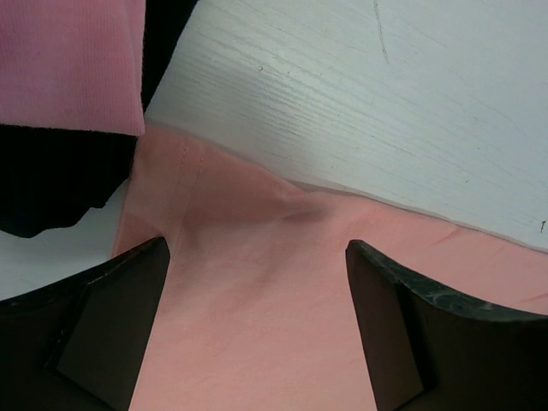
From fingertips to the cloth at <255, 331>, what's the distance? Roughly is fine. Reply in plain English.
Answer: 7 cm from the fingertips.
